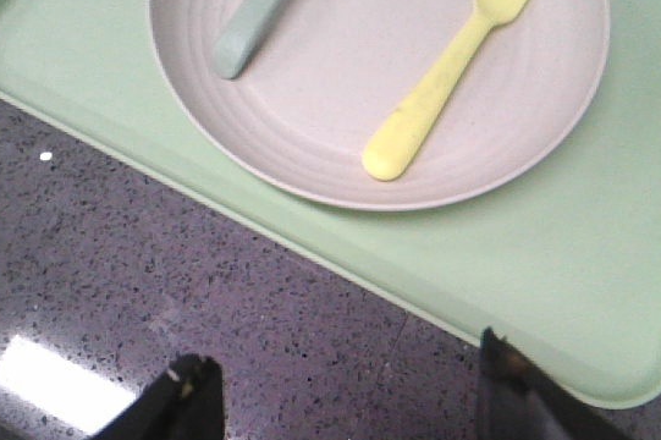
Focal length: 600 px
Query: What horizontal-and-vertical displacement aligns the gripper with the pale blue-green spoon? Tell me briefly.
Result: Go 4.9 cm to the left and 5.8 cm up.
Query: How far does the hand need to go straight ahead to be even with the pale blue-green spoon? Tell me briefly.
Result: It's 21.7 cm.
